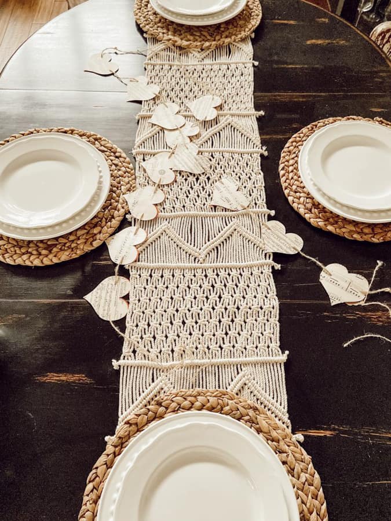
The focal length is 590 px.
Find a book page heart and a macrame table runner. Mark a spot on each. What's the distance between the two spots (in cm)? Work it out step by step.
Book page heart: at (343, 285), depth ≈ 125.0 cm
Macrame table runner: at (203, 248), depth ≈ 129.9 cm
Gap in the image plane ≈ 30.8 cm
Depth gap = 129.9 - 125.0 = 4.9 cm
Distance = √(gap in the image plane² + depth gap²) = √(30.8² + 4.9²) = 31.2 cm
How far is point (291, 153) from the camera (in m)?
1.44
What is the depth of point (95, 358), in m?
1.17
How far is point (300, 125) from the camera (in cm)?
151.1
